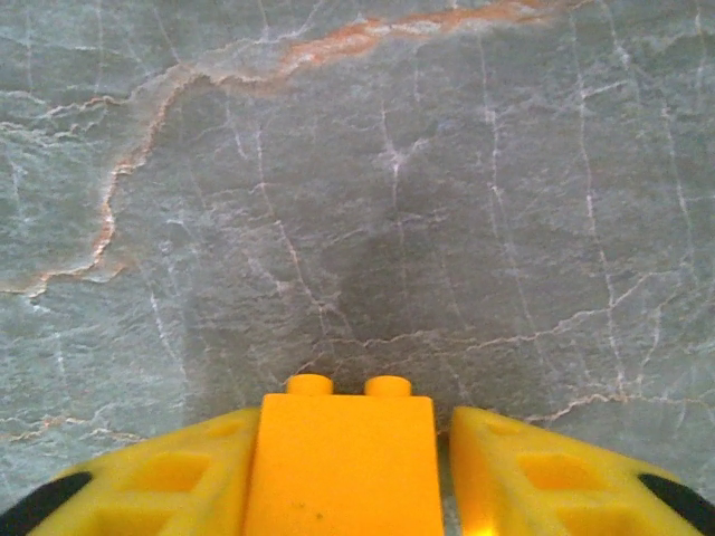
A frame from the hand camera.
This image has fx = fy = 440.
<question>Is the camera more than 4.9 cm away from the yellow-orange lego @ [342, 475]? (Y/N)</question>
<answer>Y.</answer>
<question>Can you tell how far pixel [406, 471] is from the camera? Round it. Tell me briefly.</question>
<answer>That's 8 cm.</answer>
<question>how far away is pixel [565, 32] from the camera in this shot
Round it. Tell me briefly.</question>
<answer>Its depth is about 9 cm.</answer>
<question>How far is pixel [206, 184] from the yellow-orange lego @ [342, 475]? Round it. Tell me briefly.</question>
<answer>My estimate is 6 cm.</answer>
